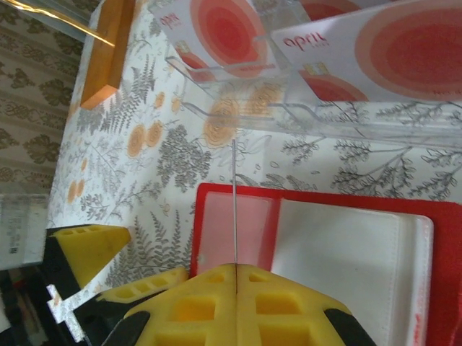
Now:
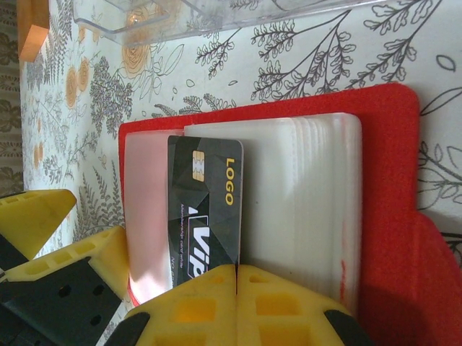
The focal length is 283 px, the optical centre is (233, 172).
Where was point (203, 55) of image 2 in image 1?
[289, 148]
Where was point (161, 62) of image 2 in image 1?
[246, 143]
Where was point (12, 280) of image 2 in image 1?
[109, 300]
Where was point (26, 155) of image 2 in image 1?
[57, 188]
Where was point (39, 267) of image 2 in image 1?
[125, 293]
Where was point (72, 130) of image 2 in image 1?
[129, 176]
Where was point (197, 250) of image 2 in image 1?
hidden
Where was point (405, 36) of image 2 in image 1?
[449, 171]
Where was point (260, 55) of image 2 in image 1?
[341, 159]
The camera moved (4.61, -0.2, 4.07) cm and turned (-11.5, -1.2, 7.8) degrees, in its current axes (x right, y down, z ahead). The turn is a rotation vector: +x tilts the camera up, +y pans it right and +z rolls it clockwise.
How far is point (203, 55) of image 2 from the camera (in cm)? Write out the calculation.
Match in image 1: (289, 148)
Lens distortion: small
Without the rotation = (289, 148) rotated by (11.5, 1.2, -7.8) degrees = (290, 81)
Shift in x = 290 - 203 = 87 px
Pixels from centre = 290 - 233 = 57 px
Depth = (focal length * move right - pixels from centre * move ahead) / shift = (283 * 4.61 - 57 * 4.07) / 87 = (1304.63 - 231.99) / 87 = 1072.64 / 87 = 12.3 cm
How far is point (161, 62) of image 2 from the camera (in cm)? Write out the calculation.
Match in image 1: (246, 143)
Lens distortion: small
Without the rotation = (246, 143) rotated by (11.5, 1.2, -7.8) degrees = (244, 82)
Shift in x = 244 - 161 = 83 px
Pixels from centre = 244 - 233 = 11 px
Depth = (focal length * move right - pixels from centre * move ahead) / shift = (283 * 4.61 - 11 * 4.07) / 83 = (1304.63 - 44.77) / 83 = 1259.86 / 83 = 15.2 cm
